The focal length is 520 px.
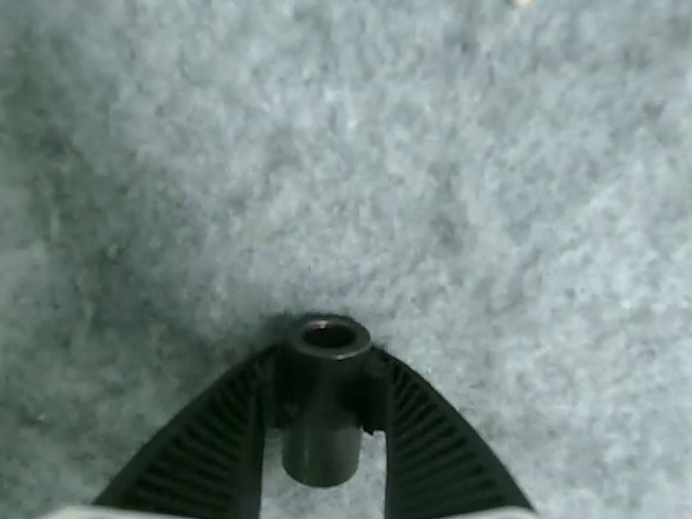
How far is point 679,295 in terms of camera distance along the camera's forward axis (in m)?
0.102

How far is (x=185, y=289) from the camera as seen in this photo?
0.388ft

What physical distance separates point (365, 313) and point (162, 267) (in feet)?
0.154

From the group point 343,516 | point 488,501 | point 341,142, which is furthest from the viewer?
point 343,516

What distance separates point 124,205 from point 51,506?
9.0 cm

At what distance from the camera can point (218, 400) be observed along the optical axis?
0.100m

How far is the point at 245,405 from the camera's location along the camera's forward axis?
0.101 meters

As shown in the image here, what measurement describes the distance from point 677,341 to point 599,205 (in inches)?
1.29

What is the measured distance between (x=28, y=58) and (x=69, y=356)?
68 mm

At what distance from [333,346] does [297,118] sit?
4.9 centimetres

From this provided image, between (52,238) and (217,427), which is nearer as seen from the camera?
(217,427)

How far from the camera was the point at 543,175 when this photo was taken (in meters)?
0.100

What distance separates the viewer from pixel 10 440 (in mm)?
138

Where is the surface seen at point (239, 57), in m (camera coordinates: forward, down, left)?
(0.104, -0.040, 0.021)

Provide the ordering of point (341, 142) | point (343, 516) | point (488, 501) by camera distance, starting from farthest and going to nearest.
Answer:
point (343, 516)
point (341, 142)
point (488, 501)

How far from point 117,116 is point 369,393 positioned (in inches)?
3.08

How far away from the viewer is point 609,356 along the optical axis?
0.107 metres

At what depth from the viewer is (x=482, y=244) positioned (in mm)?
105

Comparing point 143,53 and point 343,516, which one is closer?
point 143,53

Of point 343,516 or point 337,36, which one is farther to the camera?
point 343,516

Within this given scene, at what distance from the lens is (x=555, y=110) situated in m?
0.097

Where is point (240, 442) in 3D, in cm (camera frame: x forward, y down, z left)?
(9.3, 3.2, 1.9)

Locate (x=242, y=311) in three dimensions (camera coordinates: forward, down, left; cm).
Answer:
(11.8, 1.2, 2.3)
